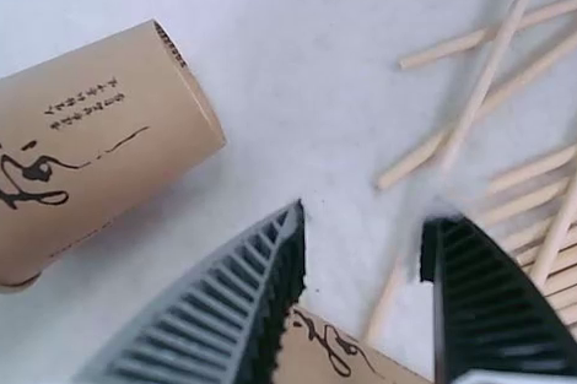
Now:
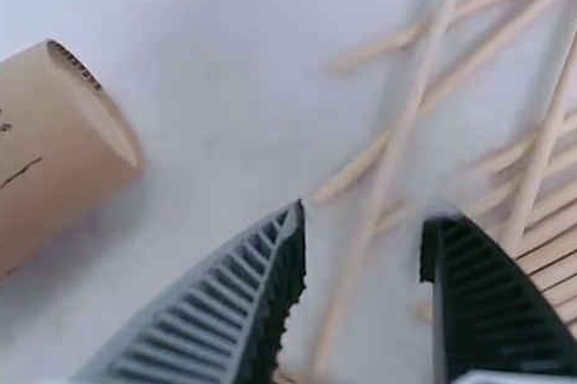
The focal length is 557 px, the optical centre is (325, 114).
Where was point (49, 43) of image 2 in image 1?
[153, 23]
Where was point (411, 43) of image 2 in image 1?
[476, 47]
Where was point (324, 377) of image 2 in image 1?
[376, 343]
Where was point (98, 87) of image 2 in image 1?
[183, 65]
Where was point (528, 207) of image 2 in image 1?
[575, 206]
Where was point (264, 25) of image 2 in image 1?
[339, 19]
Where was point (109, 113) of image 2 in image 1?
[196, 90]
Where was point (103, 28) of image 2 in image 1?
[190, 11]
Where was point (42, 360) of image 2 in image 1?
[120, 307]
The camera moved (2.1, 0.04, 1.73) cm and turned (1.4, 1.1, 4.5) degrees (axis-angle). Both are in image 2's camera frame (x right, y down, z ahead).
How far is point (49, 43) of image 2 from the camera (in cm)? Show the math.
In image 1: (153, 23)
Lens distortion: small
Corrected for the turn = (153, 23) rotated by (-1.4, -1.1, -4.5) degrees = (136, 51)
Parallax in x = 136 - 49 = 87 px
Pixels from centre = 136 - 325 = -189 px
Depth = (focal length * move right - pixels from centre * move ahead) / parallax = (557 * 2.1 - (-189) * 1.73) / 87 = (1169.7 - (-326.97)) / 87 = 1496.67 / 87 = 17.2 cm
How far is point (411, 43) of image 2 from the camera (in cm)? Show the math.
In image 1: (476, 47)
Lens distortion: small
Corrected for the turn = (476, 47) rotated by (-1.4, -1.1, -4.5) degrees = (459, 50)
Parallax in x = 459 - 411 = 48 px
Pixels from centre = 459 - 325 = 134 px
Depth = (focal length * move right - pixels from centre * move ahead) / parallax = (557 * 2.1 - 134 * 1.73) / 48 = (1169.7 - 231.82) / 48 = 937.88 / 48 = 19.5 cm
